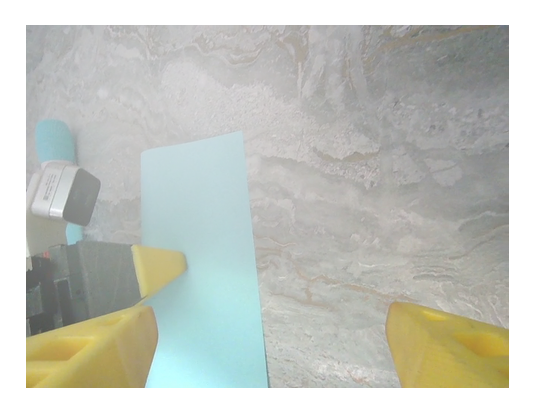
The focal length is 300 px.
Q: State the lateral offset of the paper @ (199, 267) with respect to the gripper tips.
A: left 5.7 centimeters
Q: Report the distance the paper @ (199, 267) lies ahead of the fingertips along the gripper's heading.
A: 13.0 centimeters
